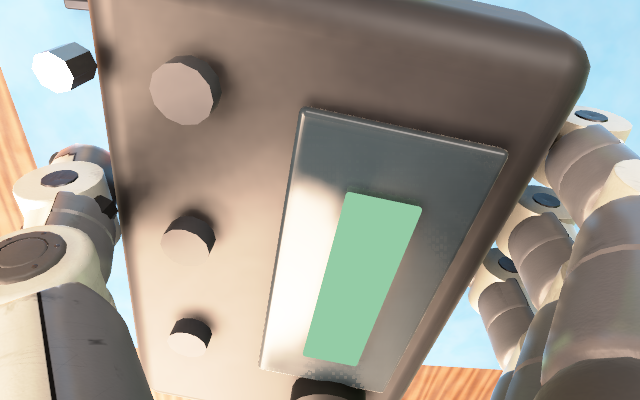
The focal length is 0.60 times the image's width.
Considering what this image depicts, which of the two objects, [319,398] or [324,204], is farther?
[319,398]

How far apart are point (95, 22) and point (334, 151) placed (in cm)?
6.8

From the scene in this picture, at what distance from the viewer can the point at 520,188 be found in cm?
11.2

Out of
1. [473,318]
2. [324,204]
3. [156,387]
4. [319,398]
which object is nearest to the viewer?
[324,204]

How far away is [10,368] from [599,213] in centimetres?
11.6

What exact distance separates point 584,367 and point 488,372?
2.182 feet

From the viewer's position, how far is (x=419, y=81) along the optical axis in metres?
0.10

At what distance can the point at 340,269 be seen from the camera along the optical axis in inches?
4.90

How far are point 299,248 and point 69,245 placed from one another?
2.47 inches

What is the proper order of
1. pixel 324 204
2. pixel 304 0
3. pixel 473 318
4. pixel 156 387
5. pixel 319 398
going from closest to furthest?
pixel 304 0, pixel 324 204, pixel 319 398, pixel 156 387, pixel 473 318

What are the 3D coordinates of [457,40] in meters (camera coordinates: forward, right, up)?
(0.091, 0.032, 0.037)

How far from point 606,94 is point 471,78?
0.36 meters

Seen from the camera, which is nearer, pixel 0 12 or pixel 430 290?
pixel 430 290

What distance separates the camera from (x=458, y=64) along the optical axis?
0.09 meters

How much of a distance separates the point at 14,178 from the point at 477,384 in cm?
70.9

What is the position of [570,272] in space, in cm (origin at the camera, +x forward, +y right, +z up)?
(7.2, 4.7, -1.3)

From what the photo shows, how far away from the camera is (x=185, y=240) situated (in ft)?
0.41

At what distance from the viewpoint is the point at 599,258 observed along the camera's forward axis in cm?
6.6

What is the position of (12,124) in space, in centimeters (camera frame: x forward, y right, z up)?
(39.6, -31.3, 7.7)

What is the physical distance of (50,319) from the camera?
78mm

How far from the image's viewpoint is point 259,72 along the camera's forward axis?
0.323 feet

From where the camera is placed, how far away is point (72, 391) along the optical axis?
0.07 m

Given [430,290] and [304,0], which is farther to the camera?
[430,290]
